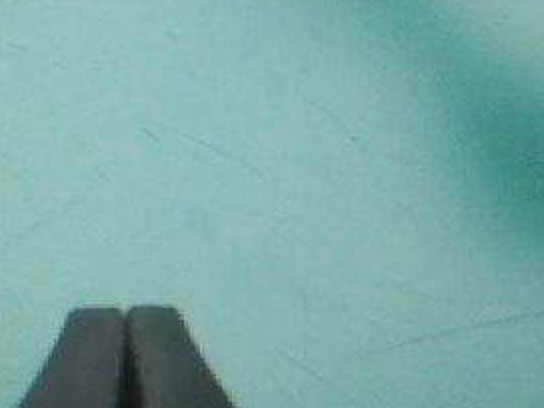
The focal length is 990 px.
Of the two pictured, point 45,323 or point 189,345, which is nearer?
point 189,345

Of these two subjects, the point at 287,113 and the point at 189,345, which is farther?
the point at 287,113

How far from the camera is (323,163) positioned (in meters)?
0.382

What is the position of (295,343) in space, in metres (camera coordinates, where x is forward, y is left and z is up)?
(0.364, -0.008, -0.049)

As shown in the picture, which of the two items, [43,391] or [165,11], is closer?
[43,391]

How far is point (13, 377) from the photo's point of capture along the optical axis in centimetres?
33.0

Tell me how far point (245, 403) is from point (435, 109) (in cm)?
13.8

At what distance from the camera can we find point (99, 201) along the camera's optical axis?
1.152ft

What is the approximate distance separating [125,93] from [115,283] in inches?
2.79

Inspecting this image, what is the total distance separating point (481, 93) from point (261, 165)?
0.098m

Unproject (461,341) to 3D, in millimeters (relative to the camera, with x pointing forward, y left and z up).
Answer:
(385, -68, -49)

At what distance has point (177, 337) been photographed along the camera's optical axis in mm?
108

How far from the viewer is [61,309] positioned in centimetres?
34.0

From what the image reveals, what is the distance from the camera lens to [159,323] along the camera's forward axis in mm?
111

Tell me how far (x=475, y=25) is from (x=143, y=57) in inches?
5.50

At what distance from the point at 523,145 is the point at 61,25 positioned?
0.188 meters

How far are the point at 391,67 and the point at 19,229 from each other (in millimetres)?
161

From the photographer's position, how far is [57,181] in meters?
0.348

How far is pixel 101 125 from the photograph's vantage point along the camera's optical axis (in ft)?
1.172

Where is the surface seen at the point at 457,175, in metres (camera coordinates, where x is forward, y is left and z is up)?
(0.399, -0.070, 0.012)

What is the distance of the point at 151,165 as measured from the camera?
36.0 cm
